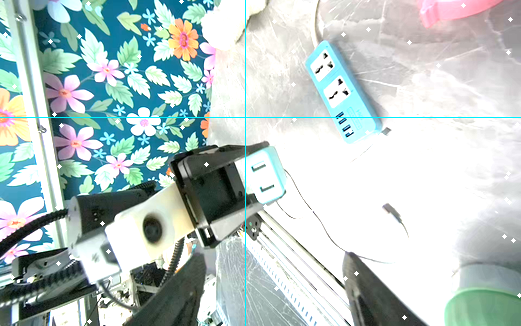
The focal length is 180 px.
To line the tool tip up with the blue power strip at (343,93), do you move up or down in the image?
up
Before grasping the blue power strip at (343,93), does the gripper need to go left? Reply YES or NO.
NO
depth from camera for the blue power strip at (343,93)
~10.9 in
